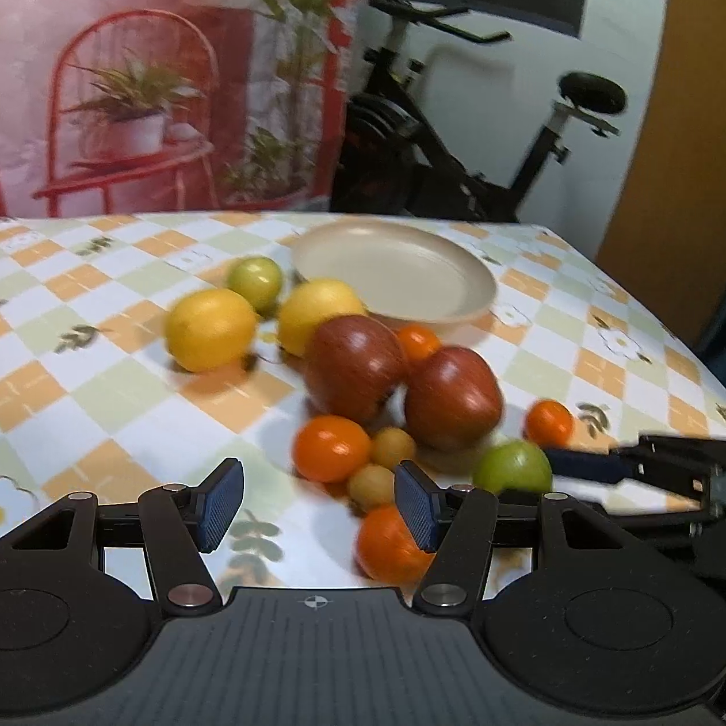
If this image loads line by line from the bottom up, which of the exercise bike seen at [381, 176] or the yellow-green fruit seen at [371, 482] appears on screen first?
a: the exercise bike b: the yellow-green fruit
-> b: the yellow-green fruit
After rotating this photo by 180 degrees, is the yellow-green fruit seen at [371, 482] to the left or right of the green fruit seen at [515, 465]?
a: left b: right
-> b: right
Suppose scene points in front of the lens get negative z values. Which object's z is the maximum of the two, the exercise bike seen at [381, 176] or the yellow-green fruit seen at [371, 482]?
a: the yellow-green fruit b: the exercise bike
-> a: the yellow-green fruit
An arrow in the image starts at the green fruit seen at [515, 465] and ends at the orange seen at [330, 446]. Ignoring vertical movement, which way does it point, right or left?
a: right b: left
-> b: left
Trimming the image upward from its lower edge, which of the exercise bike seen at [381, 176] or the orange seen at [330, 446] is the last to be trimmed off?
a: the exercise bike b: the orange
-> a: the exercise bike
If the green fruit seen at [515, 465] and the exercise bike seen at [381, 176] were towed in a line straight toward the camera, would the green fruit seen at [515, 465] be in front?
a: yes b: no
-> a: yes
